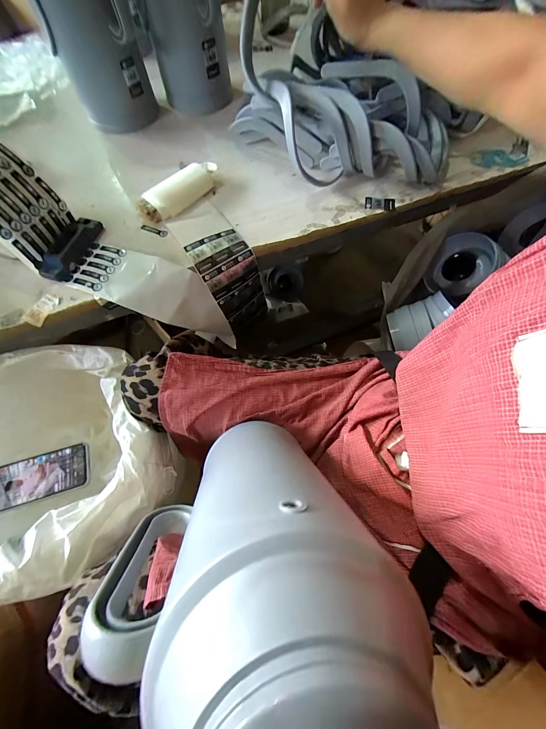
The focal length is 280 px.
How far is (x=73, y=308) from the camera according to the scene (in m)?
0.442

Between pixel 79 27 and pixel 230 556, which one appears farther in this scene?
pixel 79 27

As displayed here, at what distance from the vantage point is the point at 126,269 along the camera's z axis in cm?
44.9

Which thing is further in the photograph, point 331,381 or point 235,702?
point 331,381

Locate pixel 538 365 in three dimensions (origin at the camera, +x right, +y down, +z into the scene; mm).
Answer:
(160, 0, 168)

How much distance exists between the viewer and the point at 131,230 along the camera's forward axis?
498 mm

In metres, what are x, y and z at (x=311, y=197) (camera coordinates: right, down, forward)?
(0.074, -0.319, 0.534)

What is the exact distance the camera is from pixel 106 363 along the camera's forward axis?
50.9 cm

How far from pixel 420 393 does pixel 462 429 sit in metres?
0.075

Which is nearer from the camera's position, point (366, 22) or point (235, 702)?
point (235, 702)

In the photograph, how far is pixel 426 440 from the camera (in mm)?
293

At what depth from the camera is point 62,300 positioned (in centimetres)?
44.5

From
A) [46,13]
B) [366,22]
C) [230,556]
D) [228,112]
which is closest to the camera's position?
[230,556]

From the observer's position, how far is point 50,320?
437 mm

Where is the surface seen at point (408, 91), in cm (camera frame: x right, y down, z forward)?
(22.8, -45.9, 46.9)

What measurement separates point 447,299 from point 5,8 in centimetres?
260.5

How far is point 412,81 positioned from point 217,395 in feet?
1.980

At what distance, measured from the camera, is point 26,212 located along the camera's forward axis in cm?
42.2

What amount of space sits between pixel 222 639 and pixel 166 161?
28.78 inches

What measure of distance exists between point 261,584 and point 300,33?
3.045 feet

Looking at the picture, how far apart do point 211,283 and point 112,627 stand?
0.438m

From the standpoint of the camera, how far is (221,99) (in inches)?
25.01

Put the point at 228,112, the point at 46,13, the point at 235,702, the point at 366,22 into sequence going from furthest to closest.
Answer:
the point at 228,112, the point at 46,13, the point at 366,22, the point at 235,702
